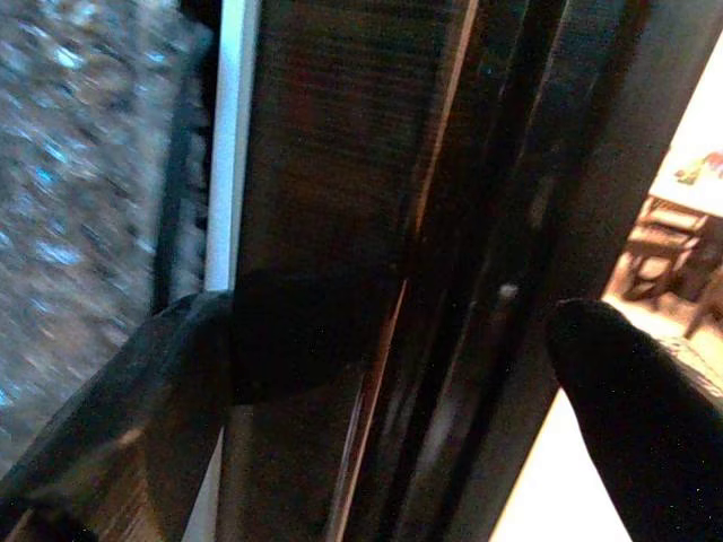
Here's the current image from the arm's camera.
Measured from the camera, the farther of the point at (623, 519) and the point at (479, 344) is the point at (479, 344).
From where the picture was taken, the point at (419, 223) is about 8 cm away.
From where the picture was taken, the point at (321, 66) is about 7 cm away.
